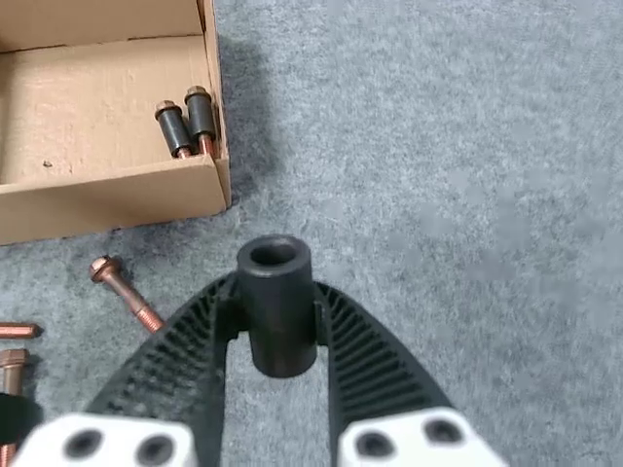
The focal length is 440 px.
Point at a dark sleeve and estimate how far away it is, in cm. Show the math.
Pixel: (275, 331)
Opposite edges: (270, 235), (287, 378)
Size in pixels = √((287 − 270)² + (378 − 235)²) = 144 px
Physical size ≈ 4.3 cm
Depth = focal length × physical size ÷ size in pixels = 440 × 4.3 ÷ 144 = 13.1 cm
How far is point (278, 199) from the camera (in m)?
0.312
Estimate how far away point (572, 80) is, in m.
0.357
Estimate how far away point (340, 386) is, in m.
0.092
